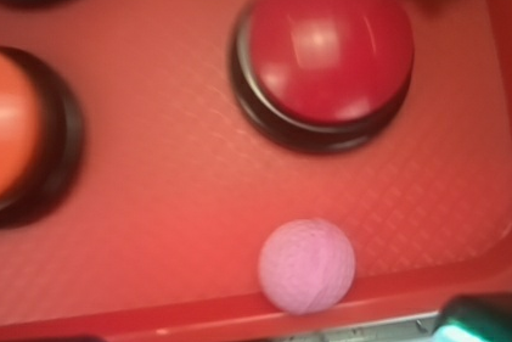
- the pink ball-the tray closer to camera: pink ball
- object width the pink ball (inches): 1.6
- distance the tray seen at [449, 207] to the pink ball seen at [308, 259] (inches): 3.5
